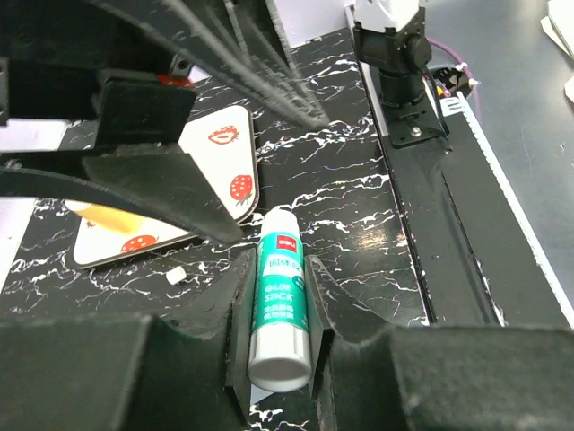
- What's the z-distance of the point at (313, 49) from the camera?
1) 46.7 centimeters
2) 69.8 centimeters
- 2
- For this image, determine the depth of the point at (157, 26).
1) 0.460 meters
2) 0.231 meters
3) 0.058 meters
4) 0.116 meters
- 4
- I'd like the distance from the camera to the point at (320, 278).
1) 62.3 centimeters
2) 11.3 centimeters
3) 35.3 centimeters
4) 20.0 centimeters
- 2
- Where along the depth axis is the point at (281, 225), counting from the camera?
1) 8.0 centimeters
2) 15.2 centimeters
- 2
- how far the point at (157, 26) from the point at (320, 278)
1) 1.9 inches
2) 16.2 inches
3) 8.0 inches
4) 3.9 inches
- 4
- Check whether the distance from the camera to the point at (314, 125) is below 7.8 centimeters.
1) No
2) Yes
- 1
